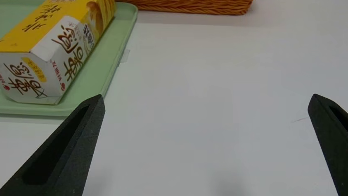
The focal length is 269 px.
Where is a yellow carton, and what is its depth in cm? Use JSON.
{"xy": [52, 38], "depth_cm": 25.2}
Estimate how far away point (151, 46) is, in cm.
36.7
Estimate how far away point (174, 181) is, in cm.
21.3
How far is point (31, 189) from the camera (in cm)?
7.0
